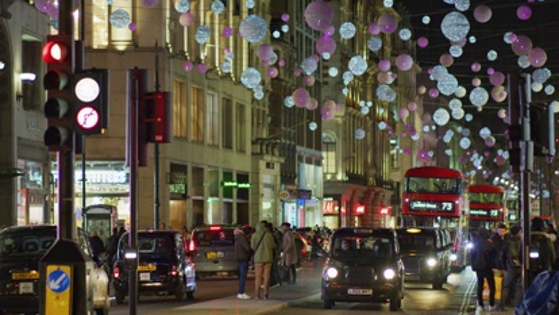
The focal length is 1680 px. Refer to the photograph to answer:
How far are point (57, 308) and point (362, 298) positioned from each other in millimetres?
13962

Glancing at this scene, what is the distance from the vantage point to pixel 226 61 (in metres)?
78.6

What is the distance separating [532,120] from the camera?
26278 mm

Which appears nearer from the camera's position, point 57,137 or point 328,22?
point 57,137

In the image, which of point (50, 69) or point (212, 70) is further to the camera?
point (212, 70)

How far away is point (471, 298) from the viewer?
42.2 metres

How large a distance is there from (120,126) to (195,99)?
7.63 meters

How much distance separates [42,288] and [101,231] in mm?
39751

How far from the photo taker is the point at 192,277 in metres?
39.9

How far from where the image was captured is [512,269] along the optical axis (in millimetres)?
32836

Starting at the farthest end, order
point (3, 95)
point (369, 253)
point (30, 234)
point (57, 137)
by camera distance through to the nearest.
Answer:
point (3, 95) → point (369, 253) → point (30, 234) → point (57, 137)

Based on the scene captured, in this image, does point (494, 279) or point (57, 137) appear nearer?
point (57, 137)

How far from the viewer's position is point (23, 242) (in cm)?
2949

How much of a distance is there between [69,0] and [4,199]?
34.6 meters

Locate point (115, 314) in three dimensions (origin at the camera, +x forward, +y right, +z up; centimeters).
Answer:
(3291, -321, -306)

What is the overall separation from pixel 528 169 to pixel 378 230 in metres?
9.89

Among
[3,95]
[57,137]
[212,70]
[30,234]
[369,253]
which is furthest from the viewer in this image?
[212,70]

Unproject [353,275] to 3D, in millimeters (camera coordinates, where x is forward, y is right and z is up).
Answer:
(34774, 1513, -2417)

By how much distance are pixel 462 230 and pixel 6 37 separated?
2341 cm

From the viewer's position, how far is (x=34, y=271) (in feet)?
94.4

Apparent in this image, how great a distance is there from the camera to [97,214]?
61269 mm

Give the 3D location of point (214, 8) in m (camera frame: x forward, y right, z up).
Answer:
(52.85, -2.06, 4.67)

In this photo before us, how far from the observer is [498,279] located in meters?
39.9
